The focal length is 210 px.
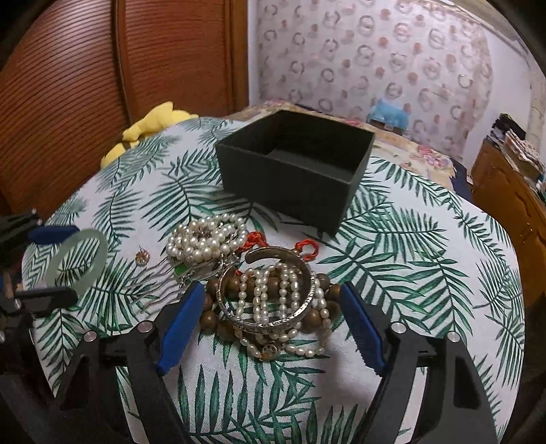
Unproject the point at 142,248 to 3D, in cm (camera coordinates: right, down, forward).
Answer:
(-12.2, 1.7, 17.2)

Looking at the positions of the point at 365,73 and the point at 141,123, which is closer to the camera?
the point at 141,123

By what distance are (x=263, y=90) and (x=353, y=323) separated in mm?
2472

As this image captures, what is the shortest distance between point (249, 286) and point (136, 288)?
0.100 meters

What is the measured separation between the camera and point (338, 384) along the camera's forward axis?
0.332ft

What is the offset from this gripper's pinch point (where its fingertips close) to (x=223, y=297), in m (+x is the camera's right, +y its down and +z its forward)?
(-0.034, 0.009, 0.004)

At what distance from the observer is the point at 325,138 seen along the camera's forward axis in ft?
0.785

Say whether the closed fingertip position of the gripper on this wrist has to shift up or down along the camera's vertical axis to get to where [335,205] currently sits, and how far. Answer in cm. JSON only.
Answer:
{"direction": "up", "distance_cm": 5.6}

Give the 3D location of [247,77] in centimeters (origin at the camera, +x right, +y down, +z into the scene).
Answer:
(-27.5, -169.3, 187.0)

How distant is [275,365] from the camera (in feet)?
0.368

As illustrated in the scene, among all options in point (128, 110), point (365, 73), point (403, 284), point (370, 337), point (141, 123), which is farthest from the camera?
point (365, 73)

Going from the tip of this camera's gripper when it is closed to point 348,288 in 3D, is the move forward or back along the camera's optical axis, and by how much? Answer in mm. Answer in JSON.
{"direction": "back", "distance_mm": 29}

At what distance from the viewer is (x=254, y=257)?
146 mm

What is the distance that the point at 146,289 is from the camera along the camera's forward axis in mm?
145

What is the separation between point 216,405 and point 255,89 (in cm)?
256.4

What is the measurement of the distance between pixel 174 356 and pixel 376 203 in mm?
223

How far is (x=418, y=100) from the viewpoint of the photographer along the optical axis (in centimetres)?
125.1

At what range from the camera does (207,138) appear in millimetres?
322

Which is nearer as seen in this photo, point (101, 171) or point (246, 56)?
point (101, 171)

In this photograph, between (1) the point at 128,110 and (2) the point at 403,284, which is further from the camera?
(1) the point at 128,110

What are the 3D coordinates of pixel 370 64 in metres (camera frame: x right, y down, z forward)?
(0.868, -1.470, 1.273)

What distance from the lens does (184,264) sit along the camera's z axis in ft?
0.507

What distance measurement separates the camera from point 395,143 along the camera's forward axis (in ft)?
3.299

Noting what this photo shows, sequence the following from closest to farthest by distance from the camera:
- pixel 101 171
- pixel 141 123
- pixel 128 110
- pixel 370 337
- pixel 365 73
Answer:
pixel 370 337 → pixel 101 171 → pixel 141 123 → pixel 128 110 → pixel 365 73

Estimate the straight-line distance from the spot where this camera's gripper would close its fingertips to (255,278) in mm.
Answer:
16

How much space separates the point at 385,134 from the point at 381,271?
1.274m

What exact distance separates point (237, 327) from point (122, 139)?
730 mm
